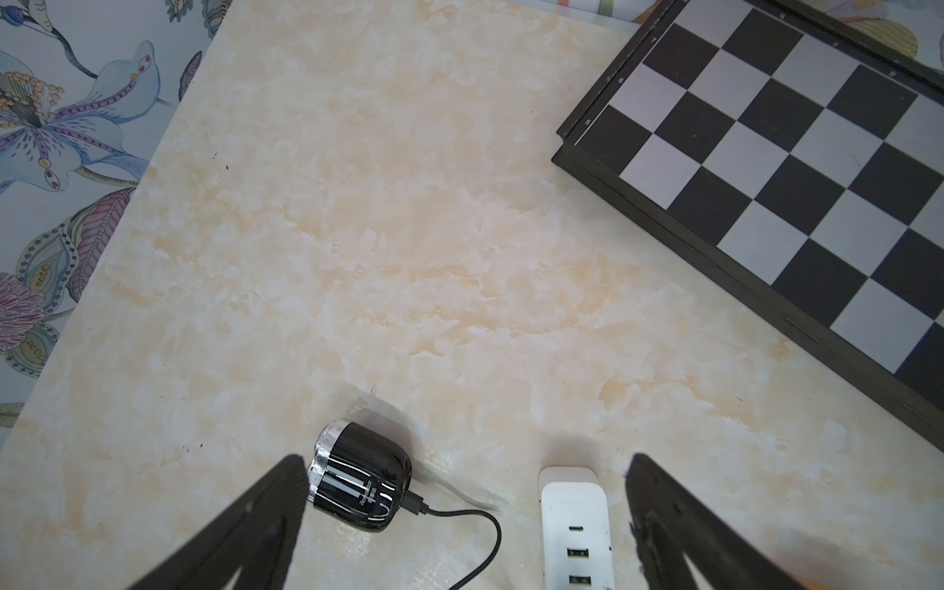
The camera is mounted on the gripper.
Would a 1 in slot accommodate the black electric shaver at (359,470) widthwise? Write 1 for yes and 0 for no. 0
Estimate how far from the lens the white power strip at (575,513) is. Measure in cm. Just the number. 20.3
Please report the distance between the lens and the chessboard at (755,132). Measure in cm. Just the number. 20.8
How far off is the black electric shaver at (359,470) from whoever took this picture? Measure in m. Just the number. 0.222
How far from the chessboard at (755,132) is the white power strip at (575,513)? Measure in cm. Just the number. 25.0
